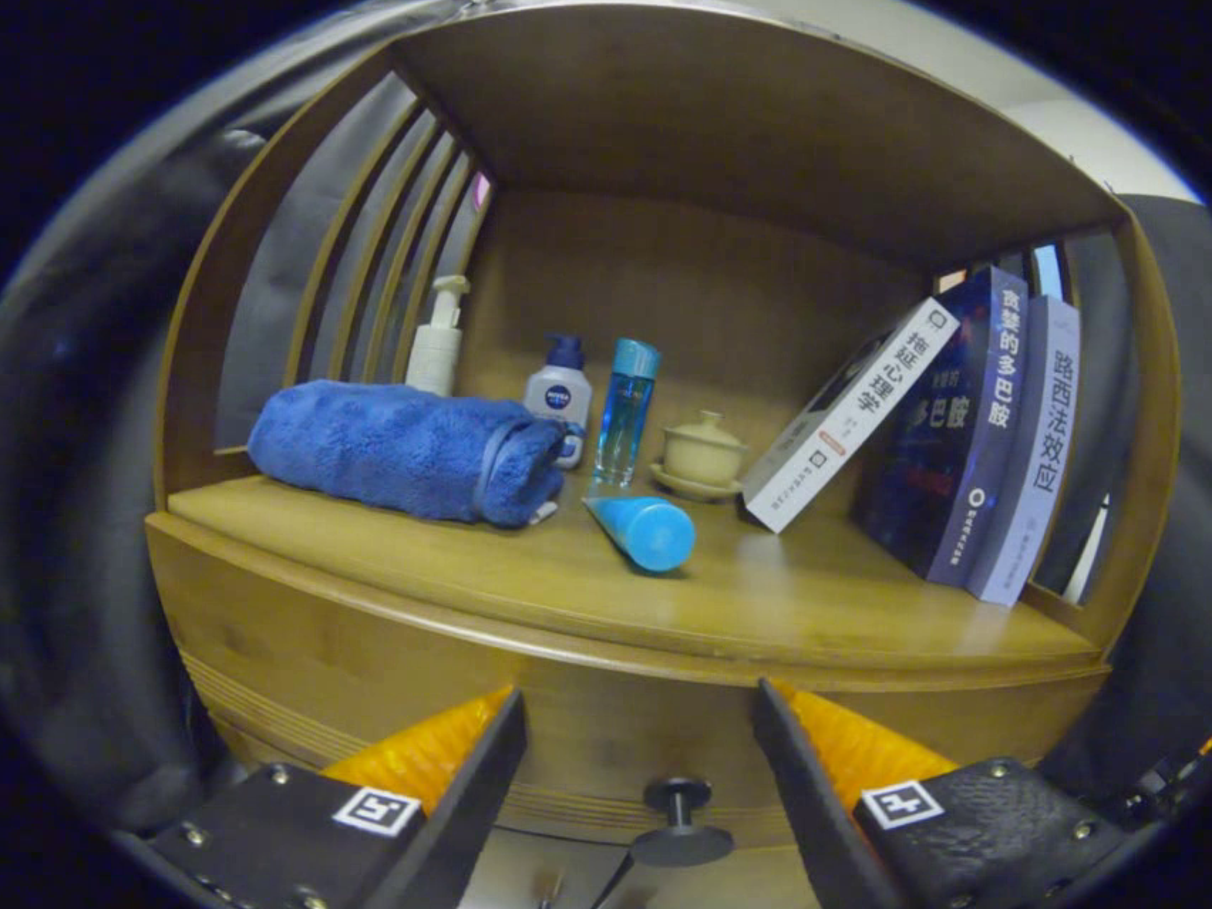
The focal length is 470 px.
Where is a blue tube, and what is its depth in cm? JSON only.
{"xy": [646, 532], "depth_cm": 19.4}
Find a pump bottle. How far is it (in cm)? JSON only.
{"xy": [436, 343], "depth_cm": 35.8}
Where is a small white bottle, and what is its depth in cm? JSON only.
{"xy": [559, 393], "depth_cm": 39.5}
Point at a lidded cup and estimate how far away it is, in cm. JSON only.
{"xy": [702, 455], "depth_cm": 37.3}
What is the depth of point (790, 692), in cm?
14.0
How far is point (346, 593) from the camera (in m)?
0.141
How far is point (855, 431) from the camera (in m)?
0.301
